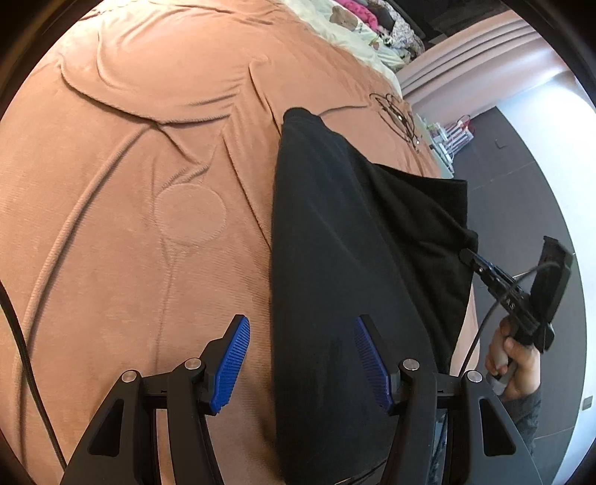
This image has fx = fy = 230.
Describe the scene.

A black piece of fabric lies partly folded on a bed with a peach-brown cover. A black gripper with blue fingertips is in the foreground, and a hand on the right holds another black gripper device that is at the edge of the fabric. Colorful fabrics and a gray floor are visible in the background.

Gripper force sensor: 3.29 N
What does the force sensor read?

3.29 N

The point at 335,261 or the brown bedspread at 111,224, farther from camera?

The point at 335,261, it's more distant.

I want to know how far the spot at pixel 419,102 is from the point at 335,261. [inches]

About 68.4 inches, straight-line.

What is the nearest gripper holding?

The blue-tipped gripper in the foreground is open and doesn't appear to be holding anything.

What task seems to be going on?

Someone appears to be folding or arranging a black cloth on a bed with hand-held grippers.

